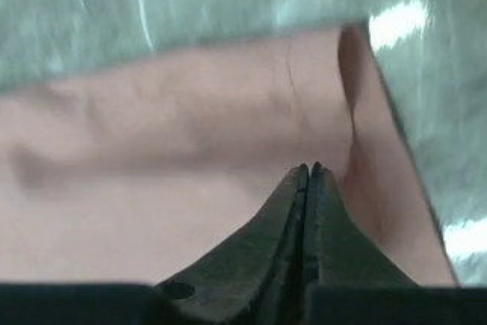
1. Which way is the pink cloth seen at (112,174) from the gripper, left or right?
left
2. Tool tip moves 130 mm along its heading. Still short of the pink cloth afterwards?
no
